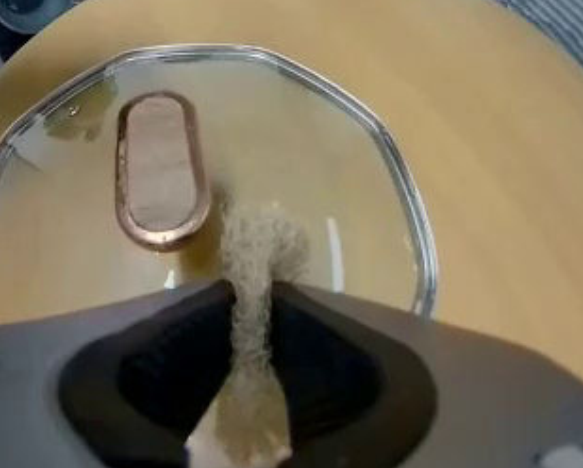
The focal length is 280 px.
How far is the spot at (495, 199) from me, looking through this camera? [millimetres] Close to 222 mm.
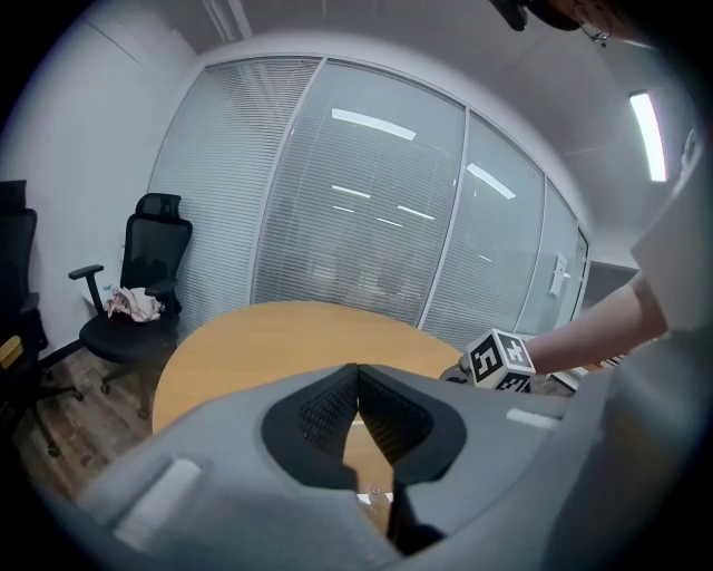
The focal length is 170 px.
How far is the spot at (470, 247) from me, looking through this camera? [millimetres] Close to 1025 mm.
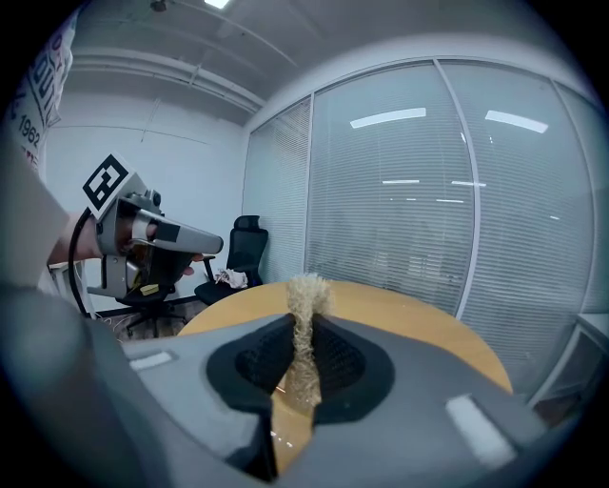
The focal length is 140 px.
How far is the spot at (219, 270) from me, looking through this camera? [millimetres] Close to 1392 mm.
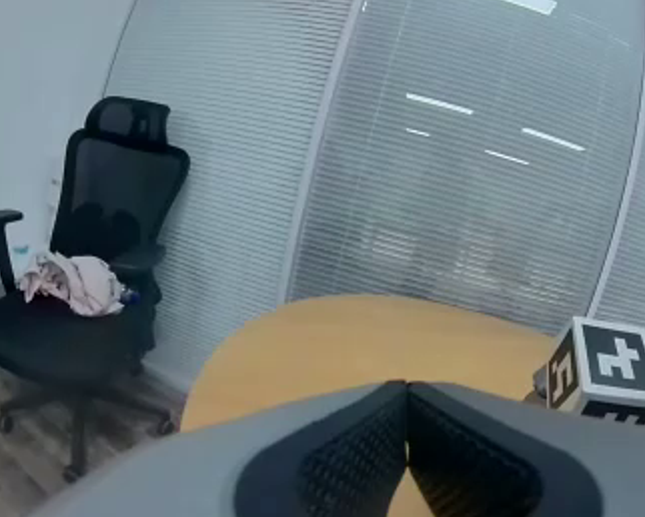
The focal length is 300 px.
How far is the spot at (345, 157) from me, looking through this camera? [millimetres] Close to 996 mm.
